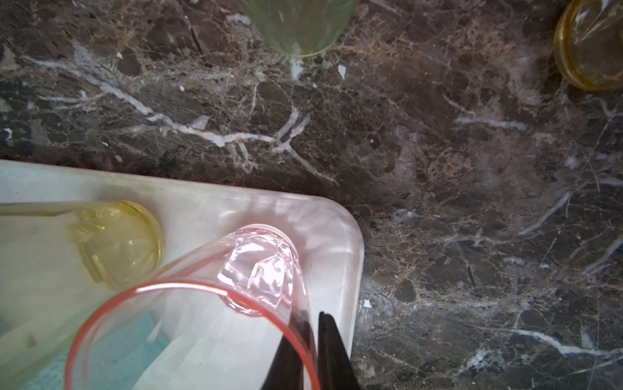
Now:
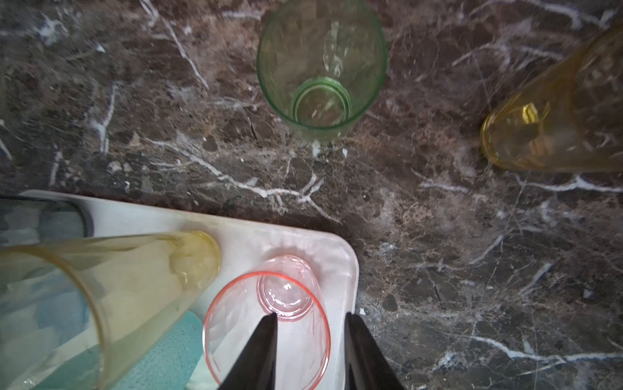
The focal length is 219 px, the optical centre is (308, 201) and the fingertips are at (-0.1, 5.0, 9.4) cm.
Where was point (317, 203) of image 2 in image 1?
[300, 154]
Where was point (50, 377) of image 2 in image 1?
out of view
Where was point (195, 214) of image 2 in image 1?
[119, 175]
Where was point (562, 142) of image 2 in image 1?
out of view
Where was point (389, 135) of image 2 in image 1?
[412, 40]
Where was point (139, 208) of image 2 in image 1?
[33, 169]
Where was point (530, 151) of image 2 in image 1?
out of view
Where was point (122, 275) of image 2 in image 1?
out of view
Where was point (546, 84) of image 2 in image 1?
out of view
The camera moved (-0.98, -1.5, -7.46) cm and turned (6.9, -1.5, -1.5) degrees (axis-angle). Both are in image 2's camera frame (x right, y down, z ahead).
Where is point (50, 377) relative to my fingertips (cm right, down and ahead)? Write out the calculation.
Same point in image 1: out of view, so can't triangulate
Estimated depth: about 12.0 cm
Right of the camera: about -14.3 cm
Down from the camera: about 9.0 cm
From the fingertips = (right, down, depth) - fingertips = (-14.3, 9.0, 12.0) - (-0.1, 5.0, 9.4) = (-14.2, 4.0, 2.6) cm
Between the fingers? no
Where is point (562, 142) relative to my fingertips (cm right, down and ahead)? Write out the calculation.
Same point in image 1: out of view, so can't triangulate
Estimated depth: about 14.3 cm
Right of the camera: about 16.6 cm
Down from the camera: about -3.7 cm
From the fingertips = (right, down, depth) - fingertips = (16.6, -3.7, 14.3) - (-0.1, 5.0, 9.4) = (16.7, -8.7, 4.9) cm
Between the fingers? no
